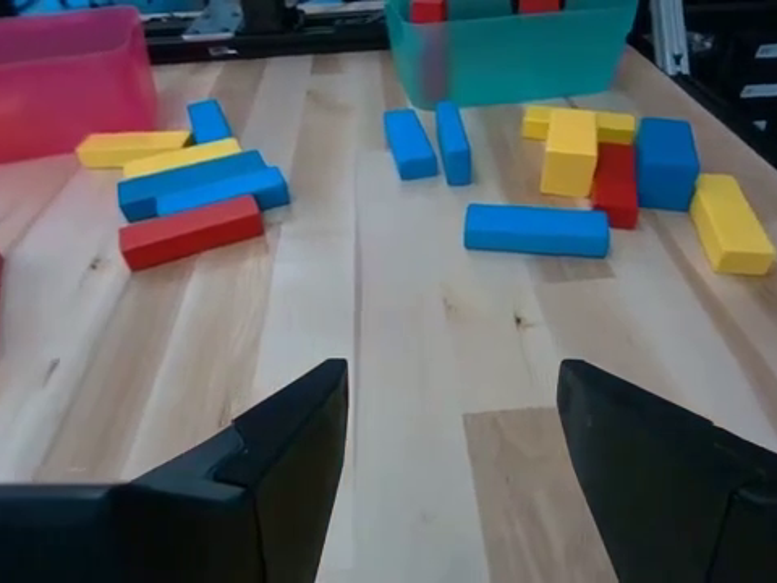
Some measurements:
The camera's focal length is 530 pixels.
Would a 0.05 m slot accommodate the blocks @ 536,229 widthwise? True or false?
True
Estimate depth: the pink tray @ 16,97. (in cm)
Its depth is about 35.6 cm.
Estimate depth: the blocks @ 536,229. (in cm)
Roughly 27.6 cm.
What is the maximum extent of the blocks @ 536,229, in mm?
Best guess, 75 mm.
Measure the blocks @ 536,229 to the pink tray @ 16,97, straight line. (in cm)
approx 36.0 cm
